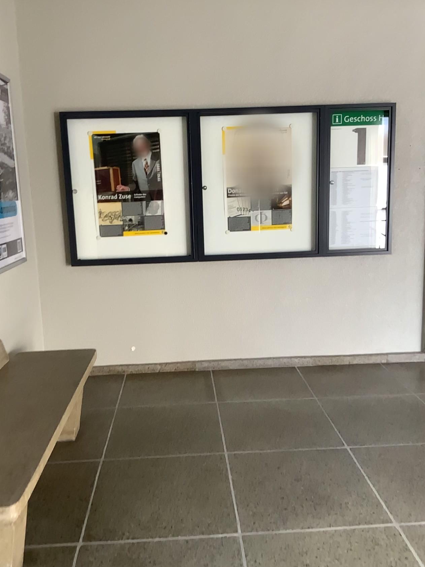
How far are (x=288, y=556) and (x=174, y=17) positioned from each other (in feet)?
11.4

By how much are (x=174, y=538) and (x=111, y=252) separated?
2.34 m

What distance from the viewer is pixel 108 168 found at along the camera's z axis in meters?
3.99

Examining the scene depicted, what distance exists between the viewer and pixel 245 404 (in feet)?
11.9

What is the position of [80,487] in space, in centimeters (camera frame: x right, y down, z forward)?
(-65, 100, 265)

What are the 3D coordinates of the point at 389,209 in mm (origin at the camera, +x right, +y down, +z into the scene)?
(1369, -573, 4192)

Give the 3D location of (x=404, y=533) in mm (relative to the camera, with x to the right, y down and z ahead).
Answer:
(806, 1047, 2286)

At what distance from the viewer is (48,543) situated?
2260 millimetres

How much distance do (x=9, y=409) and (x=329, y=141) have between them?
9.54ft

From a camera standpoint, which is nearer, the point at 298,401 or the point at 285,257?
the point at 298,401

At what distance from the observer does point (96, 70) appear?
388 centimetres

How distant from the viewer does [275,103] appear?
3997 mm

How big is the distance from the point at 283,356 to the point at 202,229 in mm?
1211

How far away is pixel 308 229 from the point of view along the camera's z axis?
4.18 metres

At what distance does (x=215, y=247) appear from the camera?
4162 mm

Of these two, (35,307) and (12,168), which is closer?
(12,168)

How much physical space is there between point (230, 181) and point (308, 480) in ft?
7.37

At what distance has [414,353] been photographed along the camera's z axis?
4413 mm

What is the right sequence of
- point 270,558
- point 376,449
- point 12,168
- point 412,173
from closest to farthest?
point 270,558
point 376,449
point 12,168
point 412,173

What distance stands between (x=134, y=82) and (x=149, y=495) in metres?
2.82

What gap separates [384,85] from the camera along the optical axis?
13.2ft

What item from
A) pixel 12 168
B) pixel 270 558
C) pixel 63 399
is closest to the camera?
pixel 270 558

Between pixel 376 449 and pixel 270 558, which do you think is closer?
pixel 270 558
